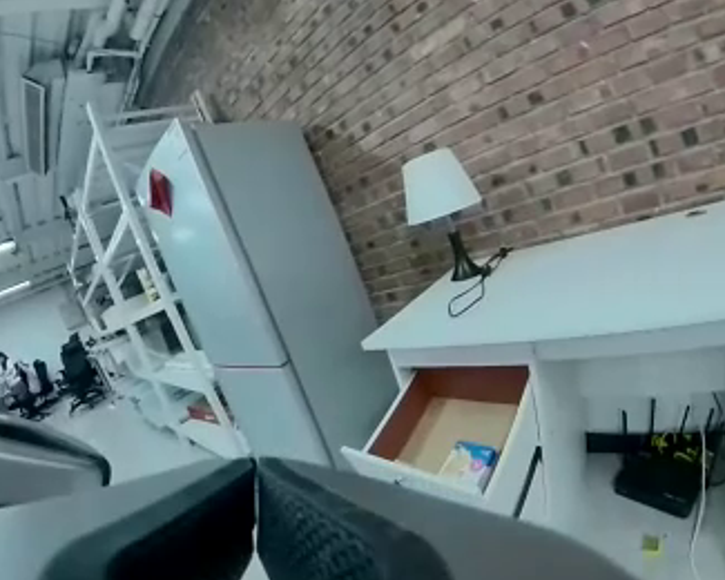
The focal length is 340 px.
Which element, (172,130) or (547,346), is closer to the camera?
(547,346)

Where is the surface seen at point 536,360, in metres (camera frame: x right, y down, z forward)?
(0.329, 0.127, 0.628)

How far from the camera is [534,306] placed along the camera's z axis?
64.8cm

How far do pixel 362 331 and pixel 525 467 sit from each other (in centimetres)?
84.5

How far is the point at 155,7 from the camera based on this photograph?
3.994 ft

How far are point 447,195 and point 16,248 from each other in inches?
187.37

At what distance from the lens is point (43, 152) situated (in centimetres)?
182.9

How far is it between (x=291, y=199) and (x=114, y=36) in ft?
5.399

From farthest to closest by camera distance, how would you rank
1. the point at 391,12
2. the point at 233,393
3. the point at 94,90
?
1. the point at 94,90
2. the point at 233,393
3. the point at 391,12

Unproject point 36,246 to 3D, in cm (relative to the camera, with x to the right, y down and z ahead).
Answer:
(-430.8, -64.0, 314.4)

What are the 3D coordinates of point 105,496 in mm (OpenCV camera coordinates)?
(-56, 49, 54)

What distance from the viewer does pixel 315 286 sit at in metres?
1.207

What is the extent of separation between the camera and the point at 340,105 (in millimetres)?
1251

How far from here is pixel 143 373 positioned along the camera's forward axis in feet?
6.862

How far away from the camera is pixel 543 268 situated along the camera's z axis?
0.840 meters

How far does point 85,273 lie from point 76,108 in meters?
2.186

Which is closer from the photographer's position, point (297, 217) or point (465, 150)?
point (465, 150)

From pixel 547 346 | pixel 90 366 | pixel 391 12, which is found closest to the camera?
pixel 547 346

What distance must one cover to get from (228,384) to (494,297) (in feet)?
3.435

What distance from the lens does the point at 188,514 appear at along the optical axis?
60mm

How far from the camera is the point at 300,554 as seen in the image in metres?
0.073

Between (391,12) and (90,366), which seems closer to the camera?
(391,12)

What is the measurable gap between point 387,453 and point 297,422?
0.447 metres
